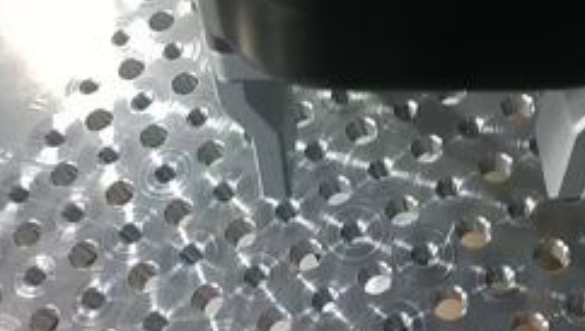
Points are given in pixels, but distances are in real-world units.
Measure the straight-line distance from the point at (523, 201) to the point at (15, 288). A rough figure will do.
14 cm.
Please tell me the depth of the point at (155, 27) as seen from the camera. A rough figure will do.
25 cm.
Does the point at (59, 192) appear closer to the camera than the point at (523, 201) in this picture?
No.
